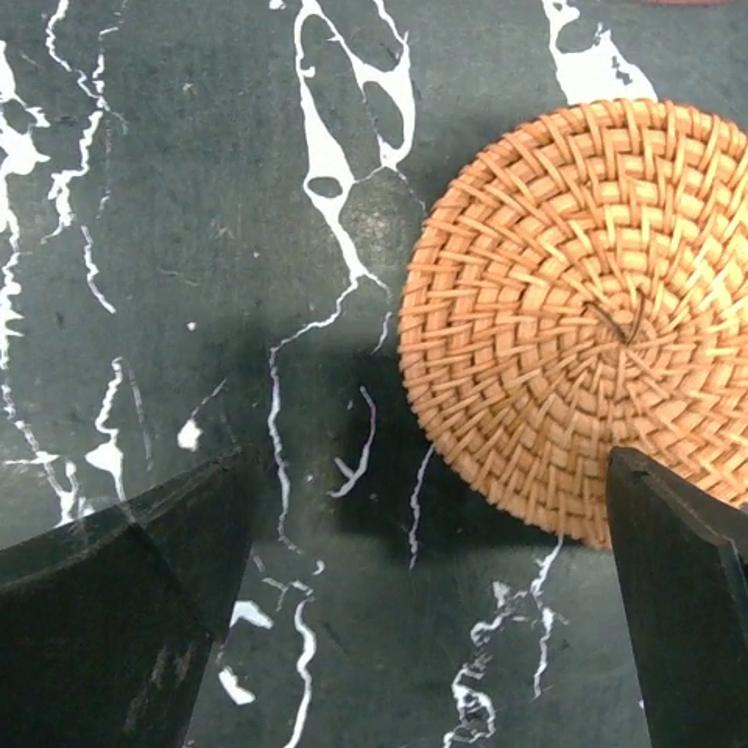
How far away from the fingertips is the smaller-looking woven coaster at column 625, row 312? Answer in inches.

2.1 inches

